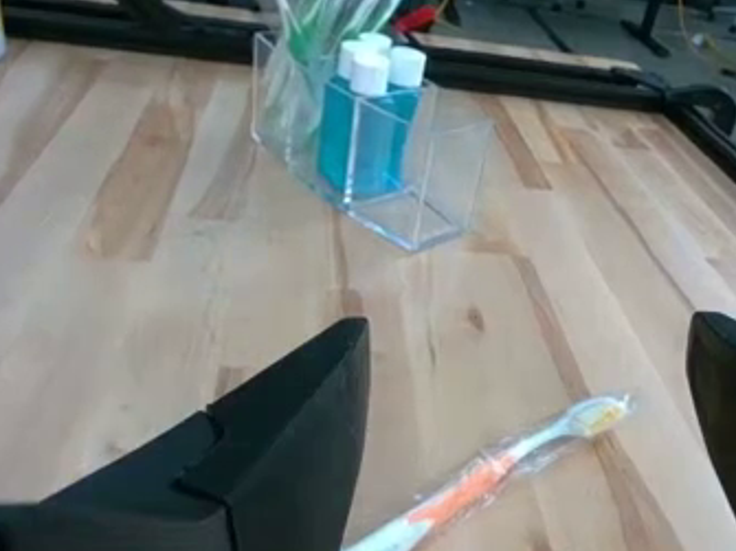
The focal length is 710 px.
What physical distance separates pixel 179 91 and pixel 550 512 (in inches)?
18.01

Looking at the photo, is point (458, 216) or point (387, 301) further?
point (458, 216)

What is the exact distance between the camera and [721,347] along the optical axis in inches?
3.87

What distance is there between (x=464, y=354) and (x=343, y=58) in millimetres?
201

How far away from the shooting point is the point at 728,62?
4.205 m

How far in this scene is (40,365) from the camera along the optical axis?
1.081ft

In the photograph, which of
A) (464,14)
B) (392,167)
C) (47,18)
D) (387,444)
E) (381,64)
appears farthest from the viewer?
(464,14)

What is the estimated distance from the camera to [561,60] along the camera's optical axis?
2.670 feet

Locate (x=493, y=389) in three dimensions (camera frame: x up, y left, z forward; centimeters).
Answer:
(-5.4, -6.1, 34.2)

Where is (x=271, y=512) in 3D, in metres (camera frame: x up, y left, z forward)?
(-0.023, 0.009, 0.073)

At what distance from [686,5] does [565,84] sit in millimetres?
4934

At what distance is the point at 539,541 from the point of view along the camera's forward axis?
274mm

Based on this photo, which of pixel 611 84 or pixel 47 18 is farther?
pixel 611 84

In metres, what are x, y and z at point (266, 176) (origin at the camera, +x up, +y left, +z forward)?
(0.067, 0.066, 0.494)

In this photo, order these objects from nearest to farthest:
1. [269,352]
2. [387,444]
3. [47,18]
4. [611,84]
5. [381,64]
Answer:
1. [387,444]
2. [269,352]
3. [381,64]
4. [47,18]
5. [611,84]

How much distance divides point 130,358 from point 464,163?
30.1cm

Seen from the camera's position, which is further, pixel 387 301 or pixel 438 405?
pixel 387 301

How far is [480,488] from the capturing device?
0.940 feet

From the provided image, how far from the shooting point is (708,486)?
300 millimetres

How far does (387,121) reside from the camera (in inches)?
17.67

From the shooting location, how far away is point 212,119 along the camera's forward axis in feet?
1.848

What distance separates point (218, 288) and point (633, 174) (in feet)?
1.194

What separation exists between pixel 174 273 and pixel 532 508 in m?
0.219
